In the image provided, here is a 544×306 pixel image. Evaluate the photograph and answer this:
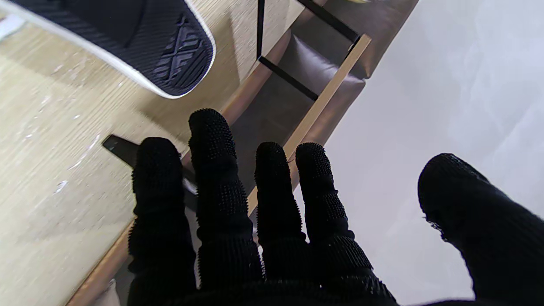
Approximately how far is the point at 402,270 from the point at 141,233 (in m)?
0.546

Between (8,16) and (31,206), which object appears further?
(31,206)

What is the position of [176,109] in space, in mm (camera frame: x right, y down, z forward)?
(-135, -61, 338)

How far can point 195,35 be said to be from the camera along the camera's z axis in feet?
0.555

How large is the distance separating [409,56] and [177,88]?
565 mm

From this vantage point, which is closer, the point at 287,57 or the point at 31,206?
the point at 31,206

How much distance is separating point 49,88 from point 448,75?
0.697 metres

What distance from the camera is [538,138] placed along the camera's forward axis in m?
0.523

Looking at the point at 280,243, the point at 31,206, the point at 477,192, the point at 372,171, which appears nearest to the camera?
the point at 477,192

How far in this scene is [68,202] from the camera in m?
0.262

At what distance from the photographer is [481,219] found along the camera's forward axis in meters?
0.064

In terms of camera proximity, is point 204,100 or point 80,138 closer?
point 80,138

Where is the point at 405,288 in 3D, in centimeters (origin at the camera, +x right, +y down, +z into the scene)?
(27.1, 27.6, 48.1)

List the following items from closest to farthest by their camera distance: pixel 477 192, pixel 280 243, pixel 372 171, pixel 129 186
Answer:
pixel 477 192, pixel 280 243, pixel 129 186, pixel 372 171

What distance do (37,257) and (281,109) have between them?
0.433 m

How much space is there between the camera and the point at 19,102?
154 mm

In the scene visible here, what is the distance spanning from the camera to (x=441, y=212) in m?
0.074

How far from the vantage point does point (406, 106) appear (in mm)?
532

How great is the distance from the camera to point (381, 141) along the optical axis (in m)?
0.520

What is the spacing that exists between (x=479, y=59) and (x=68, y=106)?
77.5 centimetres

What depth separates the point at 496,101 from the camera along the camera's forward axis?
539 millimetres

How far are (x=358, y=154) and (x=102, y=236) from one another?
498 mm

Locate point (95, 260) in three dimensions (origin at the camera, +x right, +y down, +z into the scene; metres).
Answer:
(-0.313, 0.191, 0.429)
